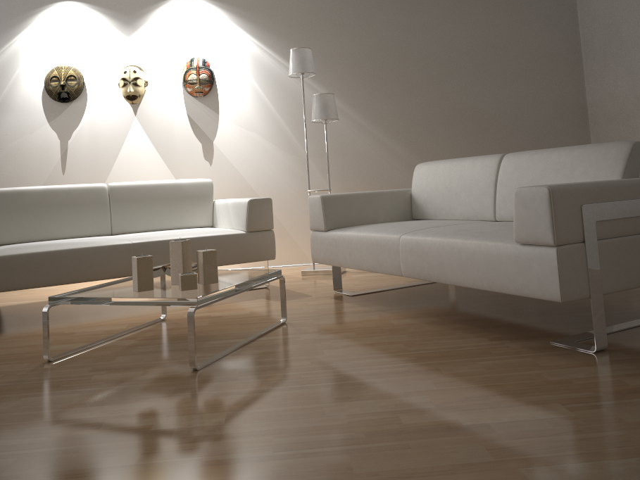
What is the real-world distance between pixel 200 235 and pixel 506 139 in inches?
111

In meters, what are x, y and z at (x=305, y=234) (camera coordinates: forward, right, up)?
(5.11, -0.12, 0.05)

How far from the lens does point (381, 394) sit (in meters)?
1.93

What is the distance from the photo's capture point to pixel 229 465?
4.97 feet

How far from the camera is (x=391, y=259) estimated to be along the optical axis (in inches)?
116

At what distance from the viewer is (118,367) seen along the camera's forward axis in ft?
7.88

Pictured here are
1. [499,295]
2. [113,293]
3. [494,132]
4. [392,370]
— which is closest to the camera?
[392,370]

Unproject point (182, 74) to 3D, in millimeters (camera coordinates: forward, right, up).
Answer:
(4934, -1143, 1352)

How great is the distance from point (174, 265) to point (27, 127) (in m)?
3.03

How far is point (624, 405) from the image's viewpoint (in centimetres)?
174

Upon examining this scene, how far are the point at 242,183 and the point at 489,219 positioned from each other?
2.40m

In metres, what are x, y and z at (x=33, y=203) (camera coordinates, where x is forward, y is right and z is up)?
(3.83, -1.79, 0.23)

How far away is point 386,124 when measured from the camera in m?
5.08

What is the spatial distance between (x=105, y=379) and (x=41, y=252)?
1.34 meters

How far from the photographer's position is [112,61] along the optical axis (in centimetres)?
489

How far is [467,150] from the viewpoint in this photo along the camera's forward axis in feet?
16.9

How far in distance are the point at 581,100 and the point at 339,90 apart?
2.07 meters

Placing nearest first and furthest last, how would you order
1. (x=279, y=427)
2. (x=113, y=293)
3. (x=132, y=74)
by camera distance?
(x=279, y=427) → (x=113, y=293) → (x=132, y=74)

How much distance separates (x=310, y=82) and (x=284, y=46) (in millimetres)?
374

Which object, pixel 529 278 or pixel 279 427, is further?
pixel 529 278

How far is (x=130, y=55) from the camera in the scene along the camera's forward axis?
4895mm

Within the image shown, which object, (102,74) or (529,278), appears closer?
(529,278)

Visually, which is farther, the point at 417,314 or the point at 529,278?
the point at 417,314
